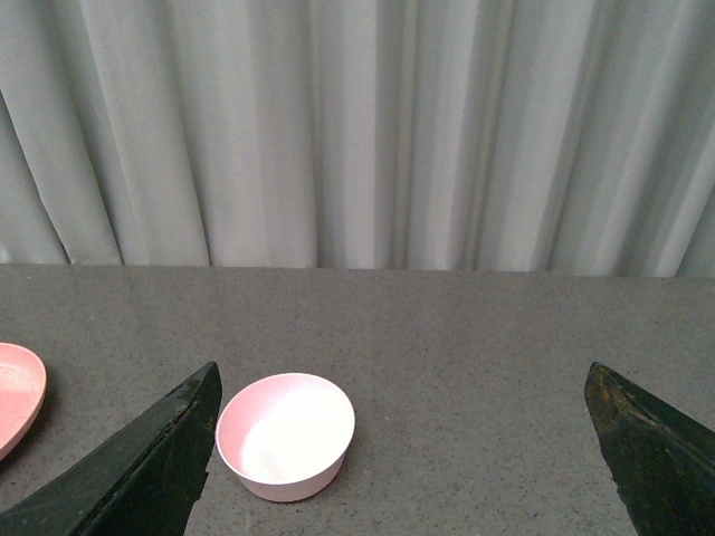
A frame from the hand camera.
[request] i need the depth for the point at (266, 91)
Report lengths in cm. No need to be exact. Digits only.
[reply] 58
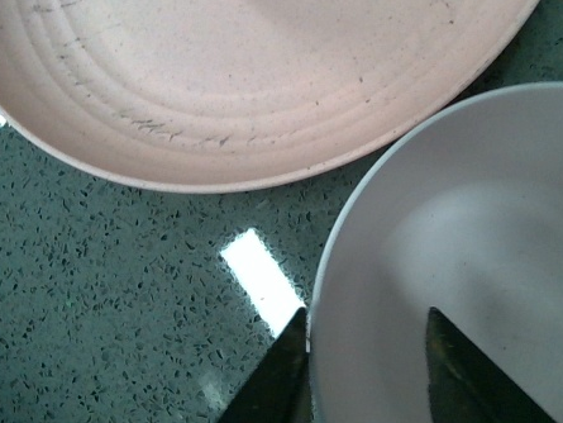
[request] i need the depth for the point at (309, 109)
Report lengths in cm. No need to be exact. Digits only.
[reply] 17
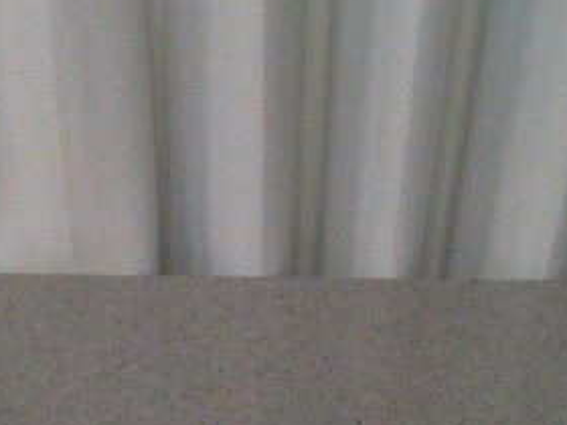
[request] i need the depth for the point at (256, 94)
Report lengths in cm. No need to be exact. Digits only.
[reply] 65
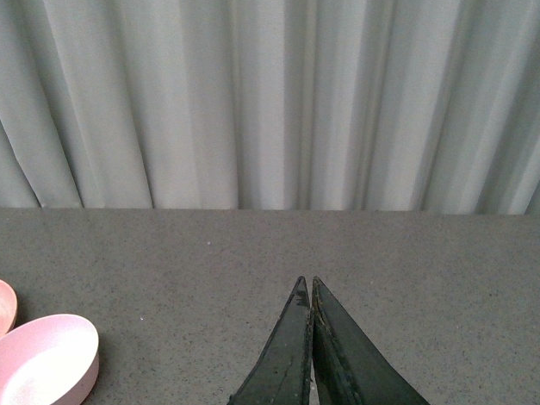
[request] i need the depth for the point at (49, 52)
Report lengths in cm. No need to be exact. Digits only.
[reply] 56
